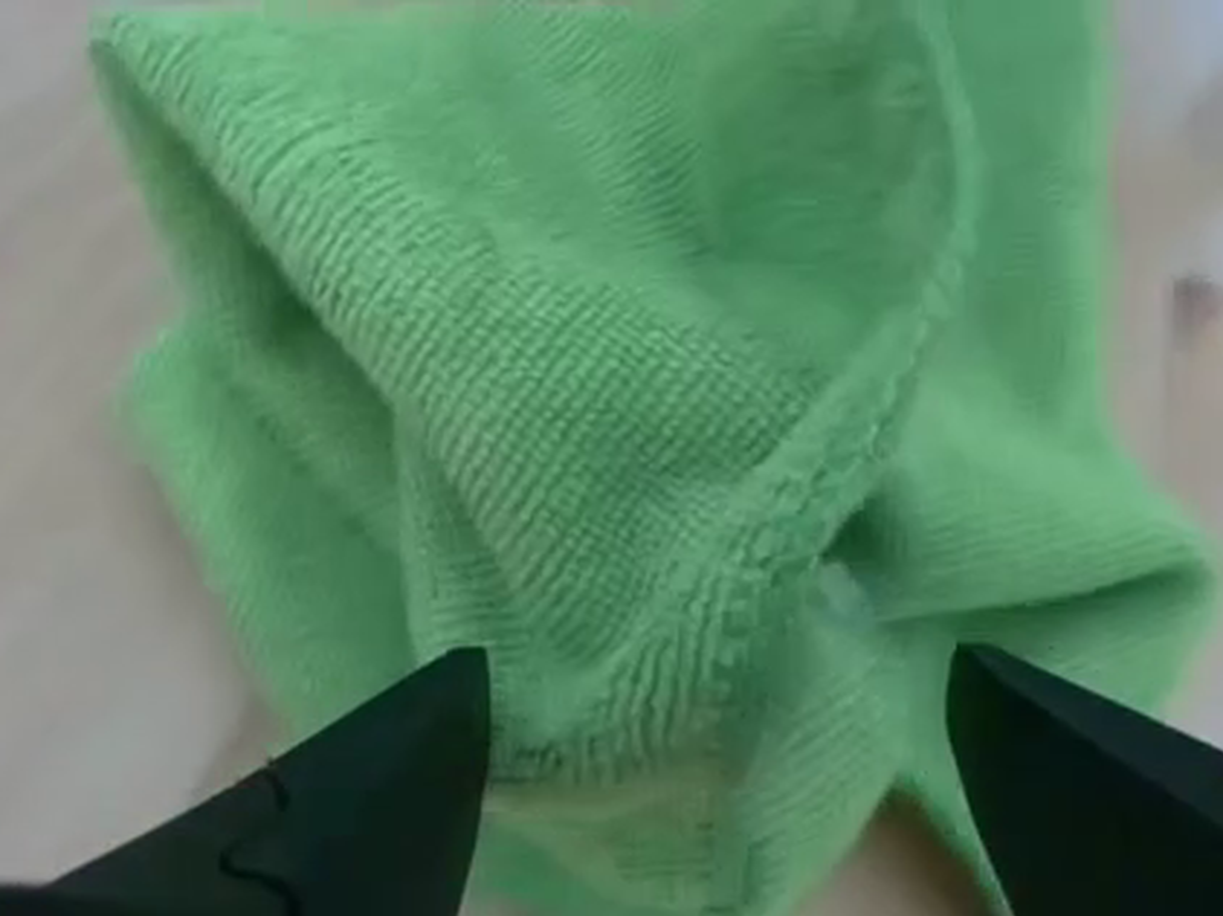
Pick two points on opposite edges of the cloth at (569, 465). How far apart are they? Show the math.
Physical size ≈ 16.8 cm
Edge pixels: (175, 502), (1104, 417)
Size in pixels = sqrt((1104 - 175)^2 + (502 - 417)^2) = 933 px
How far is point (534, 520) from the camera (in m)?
0.117
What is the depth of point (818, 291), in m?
0.148
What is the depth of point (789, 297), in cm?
14.6
